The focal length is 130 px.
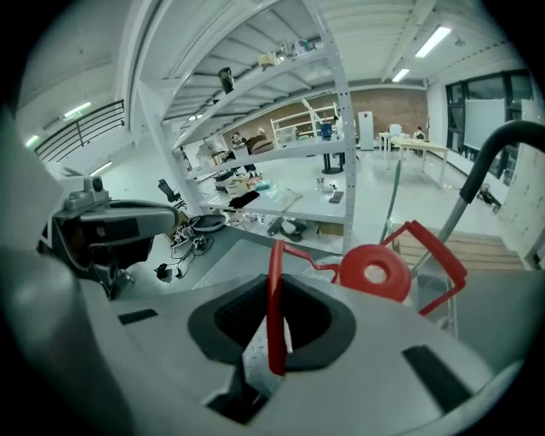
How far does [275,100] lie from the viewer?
954 mm

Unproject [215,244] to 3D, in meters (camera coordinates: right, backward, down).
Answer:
(-0.645, -1.308, 0.333)

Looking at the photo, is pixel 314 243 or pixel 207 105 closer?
pixel 314 243

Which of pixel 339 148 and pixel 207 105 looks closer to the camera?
pixel 339 148

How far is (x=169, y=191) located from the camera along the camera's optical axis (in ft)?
11.833

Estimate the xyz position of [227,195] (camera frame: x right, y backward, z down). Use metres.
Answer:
(-0.613, -1.600, -0.244)

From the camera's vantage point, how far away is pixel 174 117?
3.929ft

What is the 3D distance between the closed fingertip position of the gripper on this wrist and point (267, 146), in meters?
0.828

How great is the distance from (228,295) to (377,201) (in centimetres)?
226.8

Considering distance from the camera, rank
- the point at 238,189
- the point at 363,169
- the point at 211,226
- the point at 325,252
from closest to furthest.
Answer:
the point at 325,252
the point at 238,189
the point at 211,226
the point at 363,169

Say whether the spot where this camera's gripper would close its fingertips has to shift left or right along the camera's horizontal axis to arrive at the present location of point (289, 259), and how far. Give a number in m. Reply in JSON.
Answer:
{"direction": "right", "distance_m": 0.095}

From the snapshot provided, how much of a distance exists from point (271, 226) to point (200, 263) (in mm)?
839

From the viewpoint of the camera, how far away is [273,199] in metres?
1.130

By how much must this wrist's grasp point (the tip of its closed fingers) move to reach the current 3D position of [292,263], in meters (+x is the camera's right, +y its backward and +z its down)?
(0.106, -0.595, 0.228)

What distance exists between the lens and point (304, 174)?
328.1 cm

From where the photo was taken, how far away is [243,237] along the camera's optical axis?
129.6 cm

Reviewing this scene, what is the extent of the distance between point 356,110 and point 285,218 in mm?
5306

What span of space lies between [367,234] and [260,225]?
1270 millimetres

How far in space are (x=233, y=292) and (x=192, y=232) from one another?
177.8 cm

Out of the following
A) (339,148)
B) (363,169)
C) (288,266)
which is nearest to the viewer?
(339,148)

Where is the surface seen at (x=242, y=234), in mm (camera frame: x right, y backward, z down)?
(-348, -1329, 216)

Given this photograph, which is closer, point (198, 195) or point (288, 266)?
point (288, 266)

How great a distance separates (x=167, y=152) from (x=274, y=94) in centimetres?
152.8

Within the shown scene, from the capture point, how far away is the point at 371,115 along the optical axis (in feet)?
10.585

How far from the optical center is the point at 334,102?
3.695 metres

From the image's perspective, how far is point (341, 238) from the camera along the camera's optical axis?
1.104 metres

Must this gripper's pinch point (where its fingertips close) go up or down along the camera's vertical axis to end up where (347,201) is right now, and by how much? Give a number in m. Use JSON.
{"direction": "up", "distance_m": 0.123}
